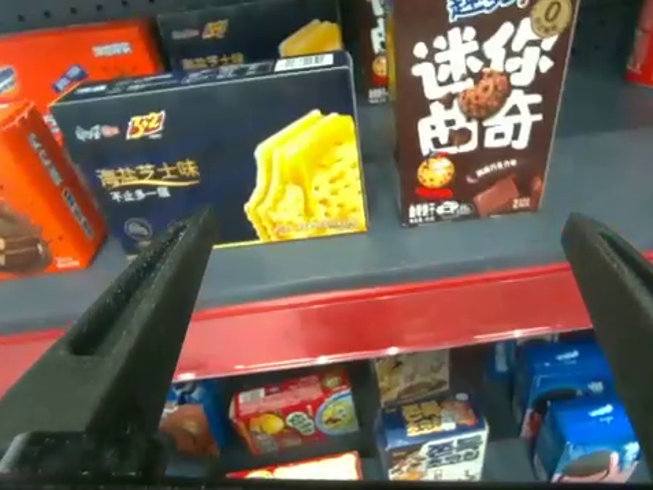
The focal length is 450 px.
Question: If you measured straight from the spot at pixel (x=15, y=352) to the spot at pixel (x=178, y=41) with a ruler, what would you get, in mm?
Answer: roughly 289 mm

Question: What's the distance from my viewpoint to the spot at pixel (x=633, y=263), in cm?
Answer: roughly 9.6 cm

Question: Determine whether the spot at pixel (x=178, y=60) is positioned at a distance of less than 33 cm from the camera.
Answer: nope

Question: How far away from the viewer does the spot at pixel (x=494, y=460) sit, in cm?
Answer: roughly 55.9 cm

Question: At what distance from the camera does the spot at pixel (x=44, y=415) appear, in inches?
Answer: roughly 2.7 in

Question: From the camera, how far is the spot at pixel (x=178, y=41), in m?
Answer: roughly 0.416 m

